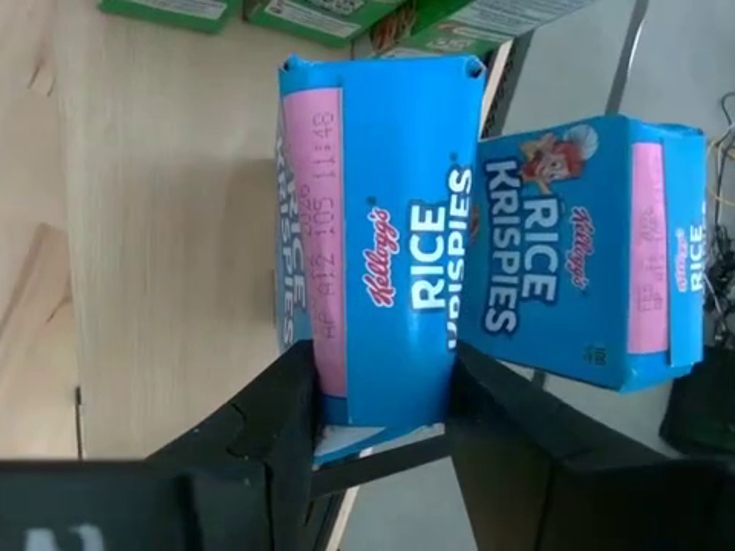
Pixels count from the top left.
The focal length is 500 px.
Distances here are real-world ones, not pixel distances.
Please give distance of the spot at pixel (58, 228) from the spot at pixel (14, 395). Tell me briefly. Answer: approx 10.3 cm
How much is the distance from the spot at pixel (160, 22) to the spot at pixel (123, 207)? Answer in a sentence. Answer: The distance is about 6.9 cm.
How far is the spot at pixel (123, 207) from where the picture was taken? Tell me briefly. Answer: About 17.5 cm.
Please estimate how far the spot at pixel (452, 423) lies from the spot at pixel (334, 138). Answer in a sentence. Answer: That's roughly 5.6 cm.
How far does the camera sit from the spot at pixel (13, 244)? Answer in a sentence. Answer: The spot at pixel (13, 244) sits about 27.3 cm away.
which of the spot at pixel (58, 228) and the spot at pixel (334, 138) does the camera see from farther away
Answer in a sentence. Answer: The spot at pixel (58, 228) is deeper.
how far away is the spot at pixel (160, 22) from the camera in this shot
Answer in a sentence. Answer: The camera is 17.6 cm from the spot at pixel (160, 22).
